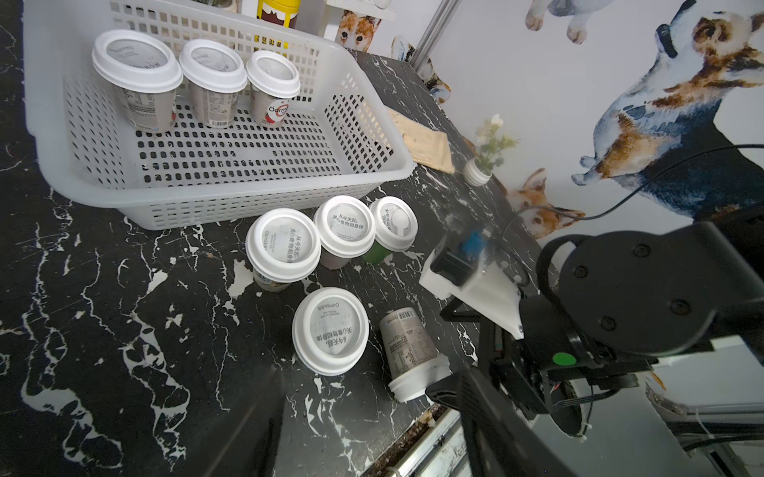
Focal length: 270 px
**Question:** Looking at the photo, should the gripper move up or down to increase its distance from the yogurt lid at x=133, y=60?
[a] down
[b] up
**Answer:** a

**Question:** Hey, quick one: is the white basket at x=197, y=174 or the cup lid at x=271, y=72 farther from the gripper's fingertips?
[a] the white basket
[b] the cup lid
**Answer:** b

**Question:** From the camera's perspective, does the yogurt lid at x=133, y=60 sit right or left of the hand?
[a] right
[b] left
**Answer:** b

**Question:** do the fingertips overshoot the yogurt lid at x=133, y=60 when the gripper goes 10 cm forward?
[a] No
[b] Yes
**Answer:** a

